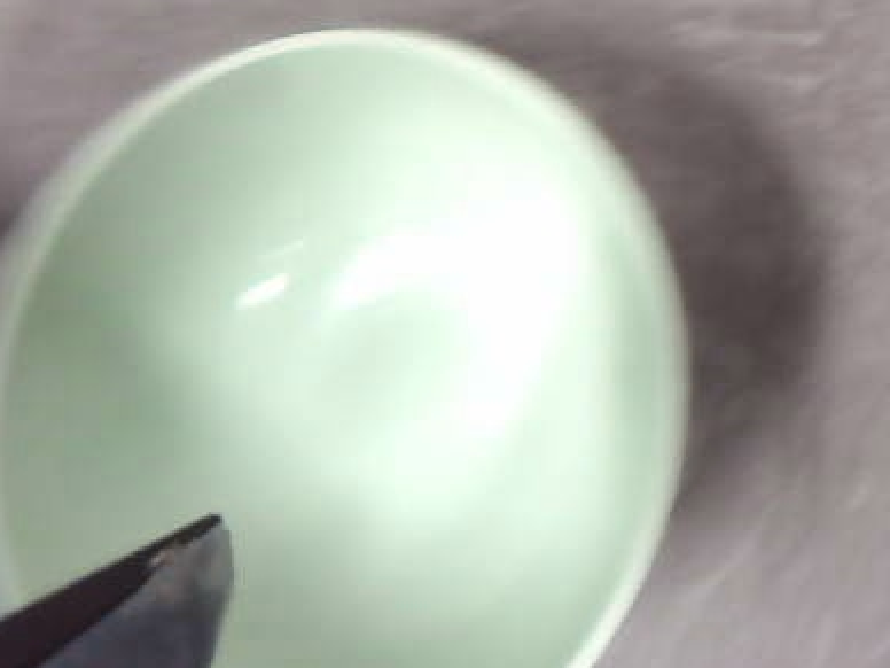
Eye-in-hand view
From the fingertips, how would one move along the gripper's axes to arrive at the top green bowl @ column 345, row 299? Left 54 millimetres, up 0 millimetres and forward 97 millimetres
